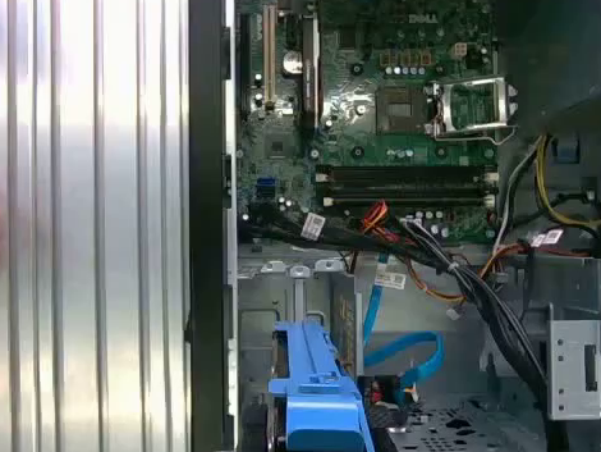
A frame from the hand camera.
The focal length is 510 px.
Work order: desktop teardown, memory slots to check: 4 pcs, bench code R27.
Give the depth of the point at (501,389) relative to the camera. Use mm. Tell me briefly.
458 millimetres from the camera.
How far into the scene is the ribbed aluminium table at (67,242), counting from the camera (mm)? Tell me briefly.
Roughly 454 millimetres.
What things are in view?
An open computer case with a green motherboard, bundled wires, a blue cable and a blue bracket, beside a ribbed metal surface.
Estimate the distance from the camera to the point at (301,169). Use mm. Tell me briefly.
It's about 452 millimetres away.
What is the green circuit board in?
An open computer case
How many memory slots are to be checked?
4 pcs
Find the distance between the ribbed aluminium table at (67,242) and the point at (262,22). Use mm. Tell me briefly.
I'd say 266 millimetres.
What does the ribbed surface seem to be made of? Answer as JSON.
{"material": "metal"}
